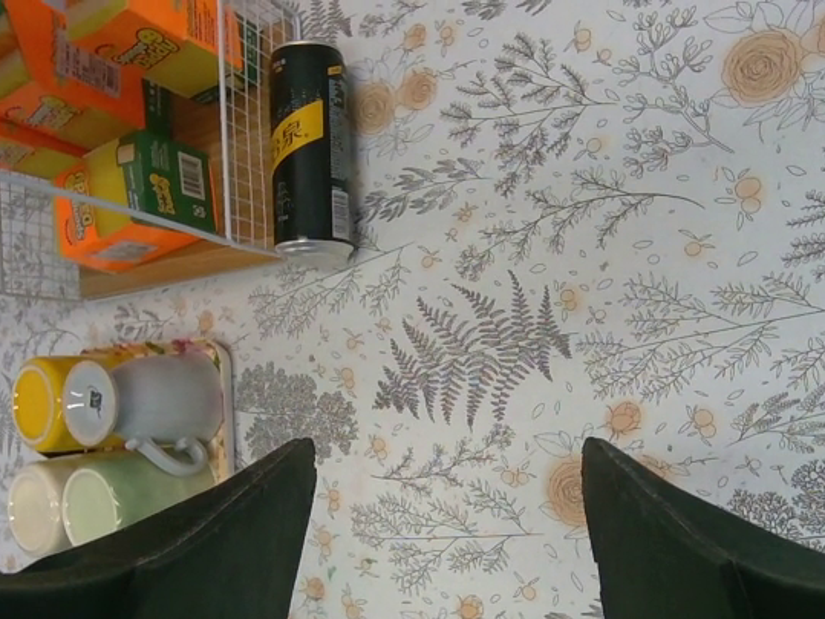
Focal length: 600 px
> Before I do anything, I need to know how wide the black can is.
53 mm
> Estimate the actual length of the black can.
148 mm
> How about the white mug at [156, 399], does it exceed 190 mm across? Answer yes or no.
no
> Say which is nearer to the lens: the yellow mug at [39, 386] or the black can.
the black can
